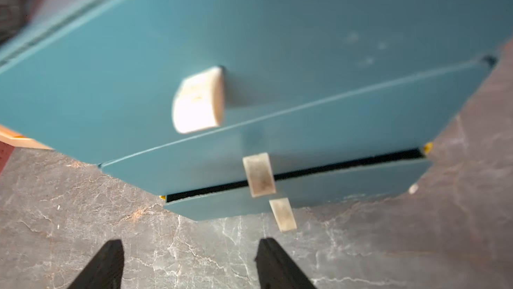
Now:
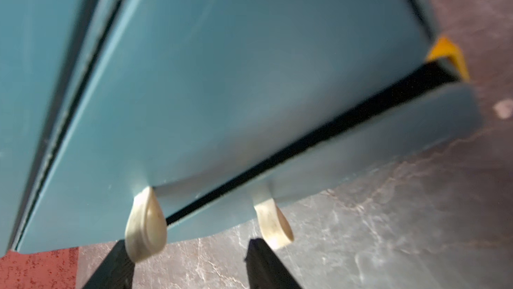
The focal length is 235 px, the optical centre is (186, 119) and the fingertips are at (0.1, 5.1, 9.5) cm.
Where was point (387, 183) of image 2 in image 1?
[346, 212]
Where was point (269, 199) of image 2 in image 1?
[285, 198]
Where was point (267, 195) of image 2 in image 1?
[285, 195]
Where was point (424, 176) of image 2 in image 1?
[368, 212]
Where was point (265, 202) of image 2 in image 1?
[281, 199]
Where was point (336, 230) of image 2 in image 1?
[307, 234]
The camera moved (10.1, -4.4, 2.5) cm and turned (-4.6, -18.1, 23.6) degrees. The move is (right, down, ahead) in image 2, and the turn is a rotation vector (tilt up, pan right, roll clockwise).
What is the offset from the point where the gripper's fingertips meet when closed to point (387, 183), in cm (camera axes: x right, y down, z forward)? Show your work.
In image 1: (346, 212)
Lens distortion: small
Corrected for the turn = (346, 212) rotated by (4.6, 18.1, -23.6) degrees = (517, 107)
Disparity in x = 517 − 387 = 130 px
Pixels from centre = 517 − 186 = 331 px
Depth = (focal length × move right − pixels from centre × move ahead) ÷ disparity = (235 × 10.1 − 331 × 2.5) ÷ 130 = (2373.5 − 827.5) ÷ 130 = 1546 ÷ 130 = 11.9 cm
Right of the camera ≈ 10.2 cm
Down from the camera ≈ 3.0 cm
Offset = (right, down, depth) − fingertips = (10.2, 3.0, 11.9) − (0.1, 5.1, 9.5) = (10.1, -2.1, 2.4) cm
Between the fingers? no
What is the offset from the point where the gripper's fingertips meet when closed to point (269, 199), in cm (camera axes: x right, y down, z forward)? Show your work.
In image 1: (285, 198)
Lens distortion: small
Corrected for the turn = (285, 198) rotated by (4.6, 18.1, -23.6) degrees = (412, 121)
Disparity in x = 412 − 269 = 143 px
Pixels from centre = 412 − 186 = 226 px
Depth = (focal length × move right − pixels from centre × move ahead) ÷ disparity = (235 × 10.1 − 226 × 2.5) ÷ 143 = (2373.5 − 565) ÷ 143 = 1808.5 ÷ 143 = 12.6 cm
Right of the camera ≈ 4.4 cm
Down from the camera ≈ 4.0 cm
Offset = (right, down, depth) − fingertips = (4.4, 4.0, 12.6) − (0.1, 5.1, 9.5) = (4.3, -1.1, 3.1) cm
Between the fingers? no
